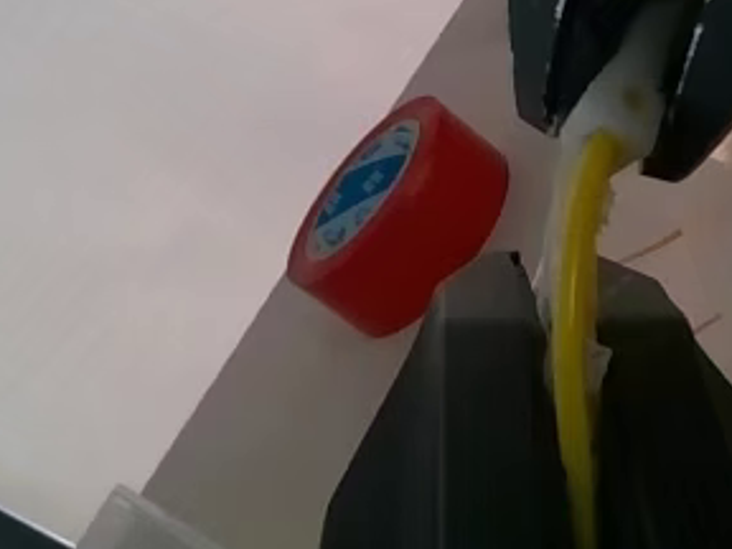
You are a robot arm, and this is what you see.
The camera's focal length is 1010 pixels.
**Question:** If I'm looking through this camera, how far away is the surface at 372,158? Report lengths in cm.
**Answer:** Roughly 56.7 centimetres.

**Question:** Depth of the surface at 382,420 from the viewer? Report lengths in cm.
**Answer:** Roughly 7.3 centimetres.

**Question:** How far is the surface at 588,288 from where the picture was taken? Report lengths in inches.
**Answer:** About 2.8 inches from the camera.

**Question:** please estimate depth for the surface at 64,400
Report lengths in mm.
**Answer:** It's about 893 millimetres away.

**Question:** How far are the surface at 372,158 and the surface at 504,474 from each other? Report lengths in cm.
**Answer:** I'd say 51.0 centimetres.

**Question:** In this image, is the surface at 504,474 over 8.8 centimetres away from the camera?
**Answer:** no

